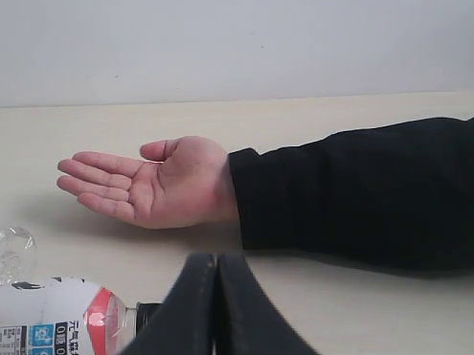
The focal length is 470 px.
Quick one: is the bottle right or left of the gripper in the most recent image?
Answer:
left
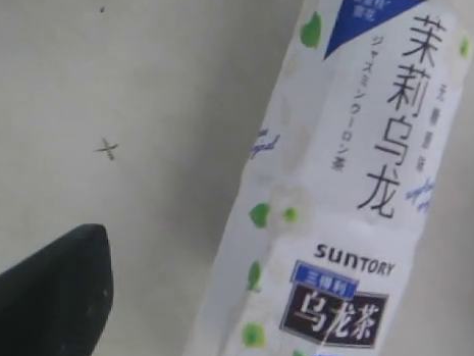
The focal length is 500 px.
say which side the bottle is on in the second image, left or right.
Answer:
right
